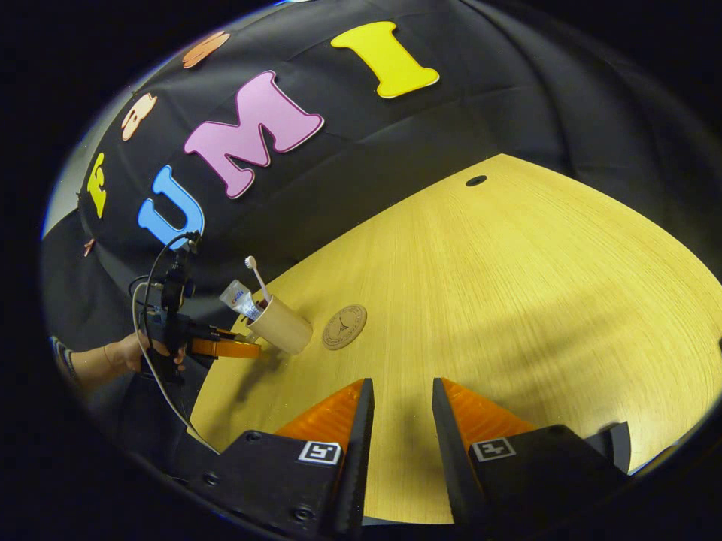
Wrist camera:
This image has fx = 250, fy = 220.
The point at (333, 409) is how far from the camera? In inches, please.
4.2in.
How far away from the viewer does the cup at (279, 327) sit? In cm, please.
38.4cm.
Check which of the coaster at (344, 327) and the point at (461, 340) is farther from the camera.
The coaster at (344, 327).
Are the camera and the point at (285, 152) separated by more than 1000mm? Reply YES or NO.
NO.
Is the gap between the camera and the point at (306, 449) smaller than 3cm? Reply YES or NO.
NO.
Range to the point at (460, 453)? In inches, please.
2.4in.
